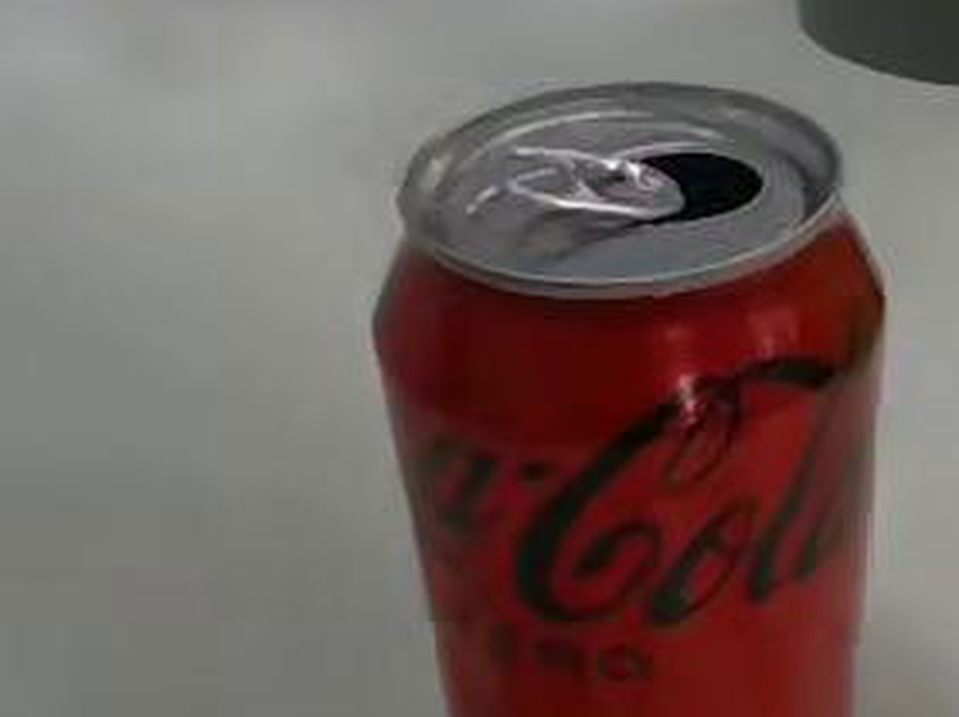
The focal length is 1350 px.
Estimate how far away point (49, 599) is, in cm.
29.0
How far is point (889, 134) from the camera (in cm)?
45.7
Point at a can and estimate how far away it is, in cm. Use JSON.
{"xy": [637, 508], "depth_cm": 15.6}
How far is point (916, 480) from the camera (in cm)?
30.7
